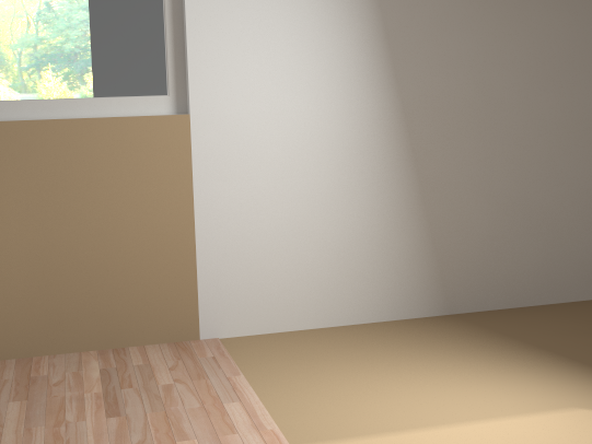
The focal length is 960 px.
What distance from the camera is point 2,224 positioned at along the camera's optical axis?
5.34 meters

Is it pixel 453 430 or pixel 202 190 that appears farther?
pixel 202 190

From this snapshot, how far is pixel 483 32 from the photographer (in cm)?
584

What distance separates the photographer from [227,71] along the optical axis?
217 inches

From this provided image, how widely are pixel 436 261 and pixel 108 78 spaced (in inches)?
88.5

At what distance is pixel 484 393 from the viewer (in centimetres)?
443

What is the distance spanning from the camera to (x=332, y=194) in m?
5.74

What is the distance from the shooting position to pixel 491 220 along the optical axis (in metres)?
6.00

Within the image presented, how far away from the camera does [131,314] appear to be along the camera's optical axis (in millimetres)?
5556

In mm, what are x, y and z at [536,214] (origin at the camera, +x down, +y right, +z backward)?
(-45, 1537, -6074)

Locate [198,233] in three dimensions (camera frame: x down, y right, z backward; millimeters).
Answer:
(62, -556, -5589)

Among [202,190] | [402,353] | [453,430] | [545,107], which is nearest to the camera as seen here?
[453,430]

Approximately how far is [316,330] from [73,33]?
2206mm

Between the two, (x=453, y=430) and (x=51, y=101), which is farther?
(x=51, y=101)

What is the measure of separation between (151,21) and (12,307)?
1.76m

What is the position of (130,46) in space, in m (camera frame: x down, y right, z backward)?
(-1.00, -0.93, -5.48)

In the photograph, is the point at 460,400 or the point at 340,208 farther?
the point at 340,208

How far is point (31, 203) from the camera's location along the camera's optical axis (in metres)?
5.36

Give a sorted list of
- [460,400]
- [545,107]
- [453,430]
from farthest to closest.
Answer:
[545,107]
[460,400]
[453,430]

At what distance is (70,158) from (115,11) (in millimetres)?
864

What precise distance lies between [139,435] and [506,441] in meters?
1.50

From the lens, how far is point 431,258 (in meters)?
5.94

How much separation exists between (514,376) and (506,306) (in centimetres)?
148
